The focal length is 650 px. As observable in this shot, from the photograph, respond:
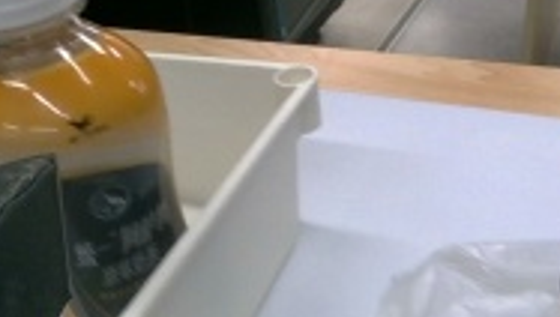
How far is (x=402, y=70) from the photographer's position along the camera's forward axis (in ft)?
1.551

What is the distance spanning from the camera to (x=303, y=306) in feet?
0.901

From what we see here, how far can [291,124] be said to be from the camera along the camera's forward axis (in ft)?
0.852

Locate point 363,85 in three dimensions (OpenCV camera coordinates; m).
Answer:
(0.059, -0.051, 0.459)

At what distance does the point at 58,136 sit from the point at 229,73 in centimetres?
13.0

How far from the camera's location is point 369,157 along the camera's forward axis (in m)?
0.358

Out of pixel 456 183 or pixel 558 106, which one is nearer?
pixel 456 183

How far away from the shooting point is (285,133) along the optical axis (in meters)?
0.255

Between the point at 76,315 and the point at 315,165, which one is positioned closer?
the point at 76,315

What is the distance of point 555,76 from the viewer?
1.444ft

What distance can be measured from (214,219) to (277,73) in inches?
3.85

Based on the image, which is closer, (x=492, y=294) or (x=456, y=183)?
(x=492, y=294)

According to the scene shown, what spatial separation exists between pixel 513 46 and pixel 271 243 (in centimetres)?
177.0

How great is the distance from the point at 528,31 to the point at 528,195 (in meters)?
1.331

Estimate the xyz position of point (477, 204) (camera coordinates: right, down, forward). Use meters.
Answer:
(0.095, 0.022, 0.312)

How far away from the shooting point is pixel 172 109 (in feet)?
1.042

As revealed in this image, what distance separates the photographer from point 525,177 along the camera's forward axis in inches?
12.78
